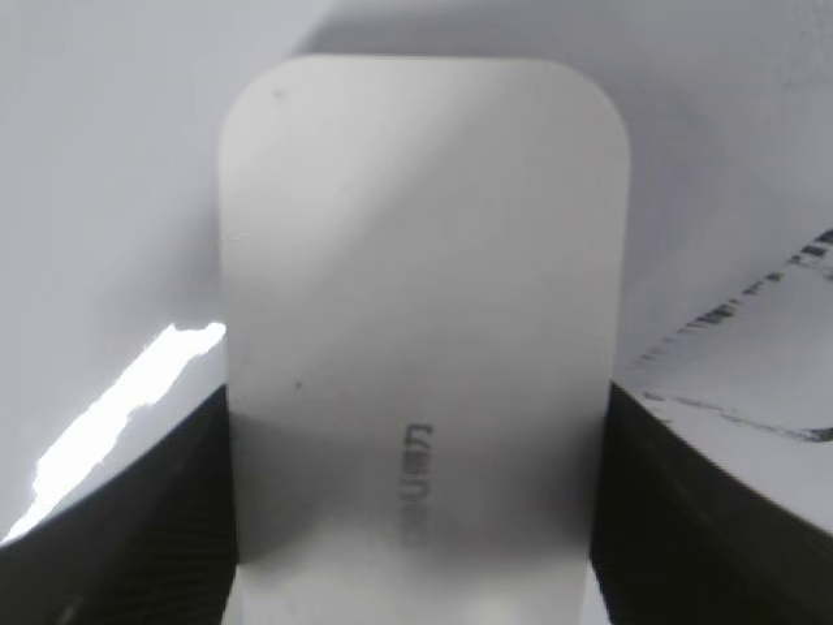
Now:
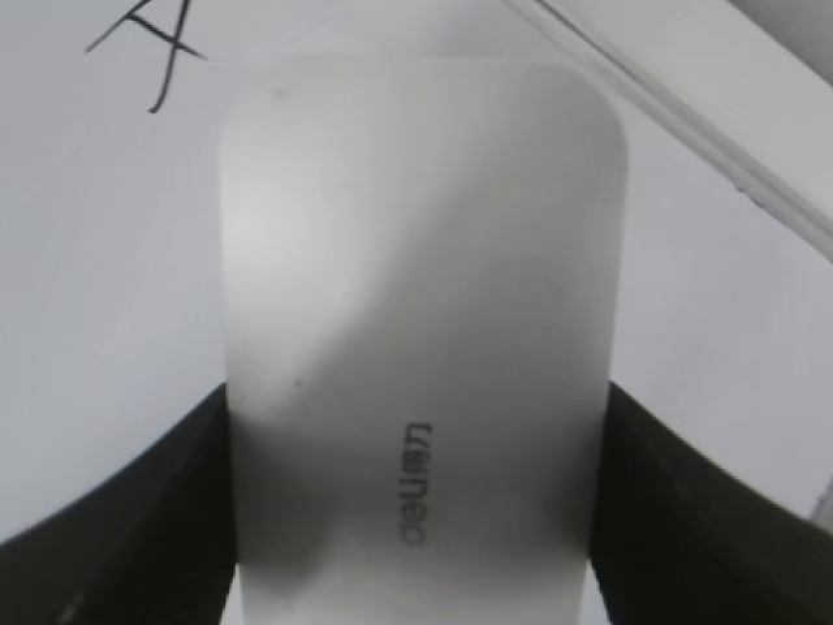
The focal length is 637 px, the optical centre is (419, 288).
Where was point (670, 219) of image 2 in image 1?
out of view
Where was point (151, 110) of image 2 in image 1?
out of view
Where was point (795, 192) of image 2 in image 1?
out of view
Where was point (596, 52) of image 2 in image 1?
out of view
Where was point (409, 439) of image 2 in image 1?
moved
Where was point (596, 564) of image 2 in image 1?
on the gripper
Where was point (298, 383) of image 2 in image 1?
moved
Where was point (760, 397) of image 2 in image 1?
out of view
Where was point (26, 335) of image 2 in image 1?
[119, 120]
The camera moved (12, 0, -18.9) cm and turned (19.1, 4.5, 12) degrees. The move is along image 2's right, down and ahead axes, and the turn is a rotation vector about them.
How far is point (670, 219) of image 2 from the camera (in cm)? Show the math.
In image 1: out of view, so can't triangulate
Estimated depth ≈ 35.0 cm
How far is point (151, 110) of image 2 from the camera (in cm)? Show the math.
In image 1: out of view, so can't triangulate
Estimated depth ≈ 31.9 cm
